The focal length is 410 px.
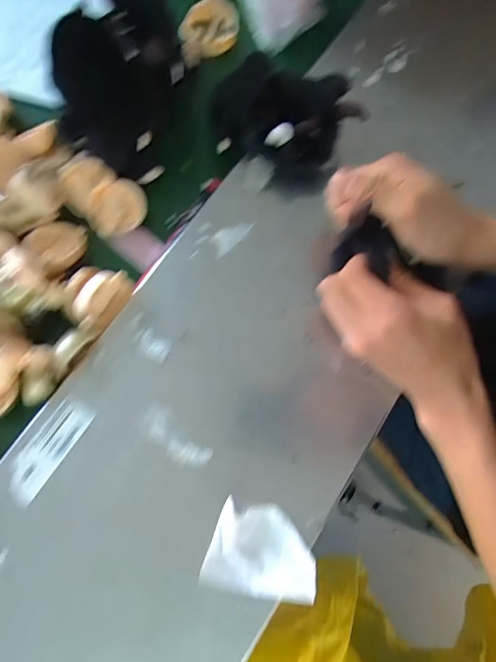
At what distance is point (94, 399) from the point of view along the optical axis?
1.123ft

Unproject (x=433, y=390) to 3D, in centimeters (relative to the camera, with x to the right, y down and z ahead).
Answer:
(14.0, 4.5, 31.1)

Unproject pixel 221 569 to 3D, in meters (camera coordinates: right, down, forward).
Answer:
(-0.019, 0.176, 0.305)

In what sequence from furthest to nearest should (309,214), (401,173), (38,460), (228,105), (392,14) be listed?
(392,14), (309,214), (228,105), (38,460), (401,173)

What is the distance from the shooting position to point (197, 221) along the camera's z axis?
0.38m

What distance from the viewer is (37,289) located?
1.131ft

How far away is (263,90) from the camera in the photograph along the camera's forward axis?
355 mm

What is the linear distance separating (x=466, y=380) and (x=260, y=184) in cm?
25.0

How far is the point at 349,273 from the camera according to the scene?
0.991 ft

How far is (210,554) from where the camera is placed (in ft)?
1.00

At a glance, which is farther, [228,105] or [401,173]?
[228,105]

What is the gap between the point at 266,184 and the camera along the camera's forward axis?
398 millimetres

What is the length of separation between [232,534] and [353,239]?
0.796ft

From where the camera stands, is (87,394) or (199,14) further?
(199,14)

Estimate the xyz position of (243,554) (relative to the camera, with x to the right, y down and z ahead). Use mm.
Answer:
(-3, 167, 310)

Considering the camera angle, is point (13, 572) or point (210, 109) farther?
point (210, 109)

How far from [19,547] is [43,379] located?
0.428 ft

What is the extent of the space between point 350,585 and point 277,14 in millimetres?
667

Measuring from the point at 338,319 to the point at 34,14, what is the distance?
0.49 meters

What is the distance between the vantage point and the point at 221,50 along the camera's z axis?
0.46 m

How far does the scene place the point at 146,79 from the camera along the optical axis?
0.37 m

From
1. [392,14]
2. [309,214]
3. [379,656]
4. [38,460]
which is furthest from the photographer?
[379,656]

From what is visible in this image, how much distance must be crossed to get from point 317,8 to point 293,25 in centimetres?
3.2
